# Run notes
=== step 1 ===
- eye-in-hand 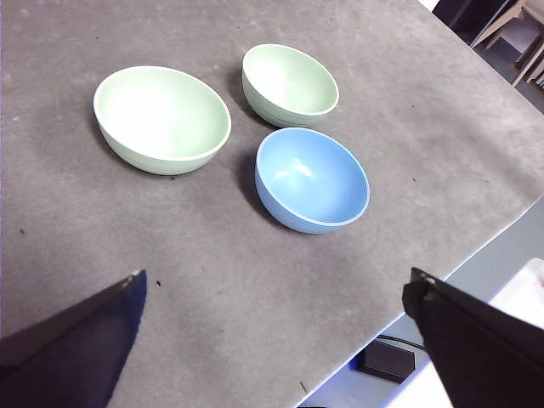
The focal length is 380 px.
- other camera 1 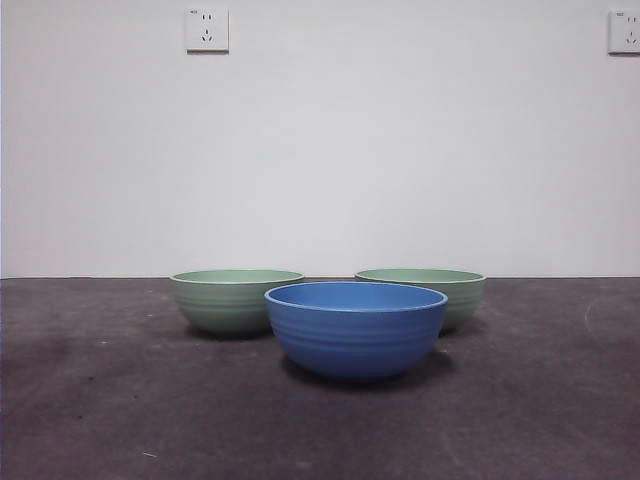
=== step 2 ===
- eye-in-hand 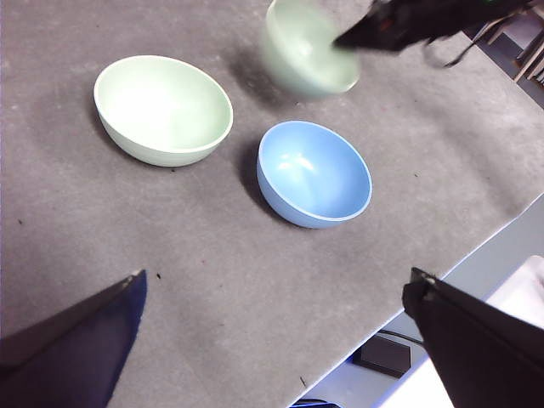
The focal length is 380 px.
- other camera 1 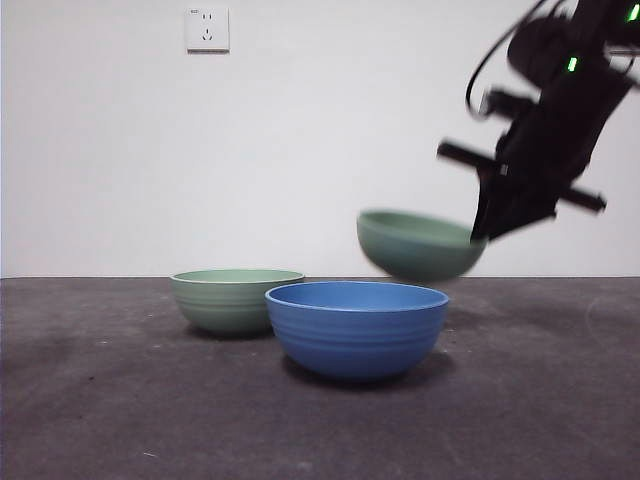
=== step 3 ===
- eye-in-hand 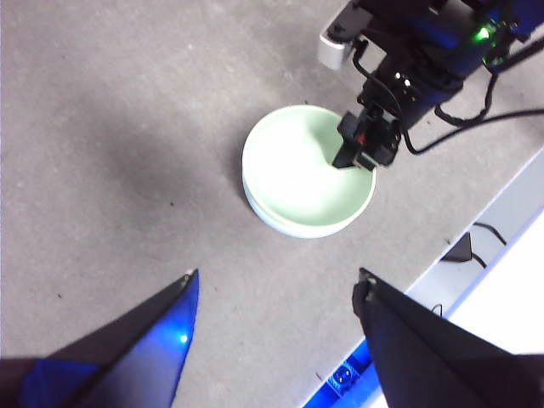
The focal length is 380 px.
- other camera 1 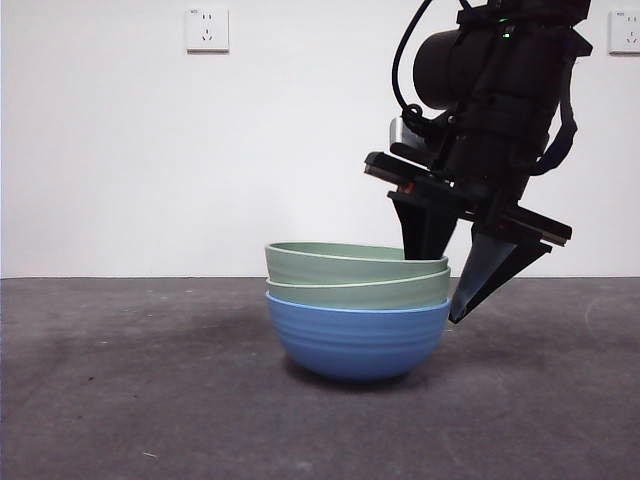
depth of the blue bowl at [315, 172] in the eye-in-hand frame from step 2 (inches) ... 19
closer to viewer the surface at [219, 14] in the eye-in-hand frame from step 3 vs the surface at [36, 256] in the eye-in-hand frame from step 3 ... surface at [36, 256] in the eye-in-hand frame from step 3
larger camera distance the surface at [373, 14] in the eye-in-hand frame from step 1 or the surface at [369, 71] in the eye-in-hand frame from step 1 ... surface at [373, 14] in the eye-in-hand frame from step 1
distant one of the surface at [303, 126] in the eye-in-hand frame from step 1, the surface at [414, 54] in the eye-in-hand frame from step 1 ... surface at [414, 54] in the eye-in-hand frame from step 1
